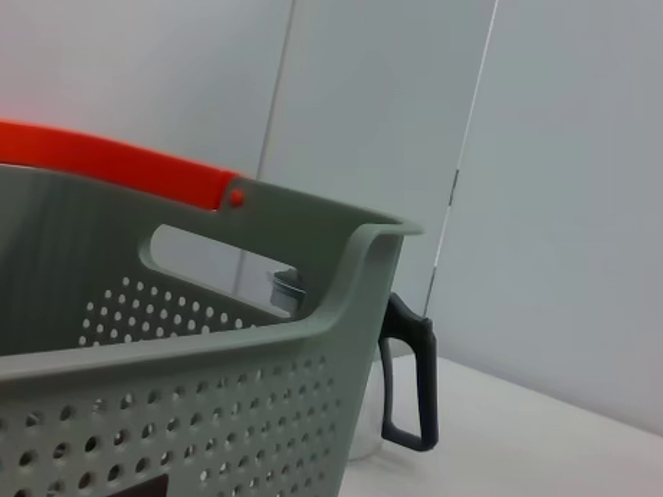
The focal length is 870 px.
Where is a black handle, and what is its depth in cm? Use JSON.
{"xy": [403, 323], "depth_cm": 60.5}
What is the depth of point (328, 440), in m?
0.352
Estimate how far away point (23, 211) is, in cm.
49.3
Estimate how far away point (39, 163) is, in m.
0.500
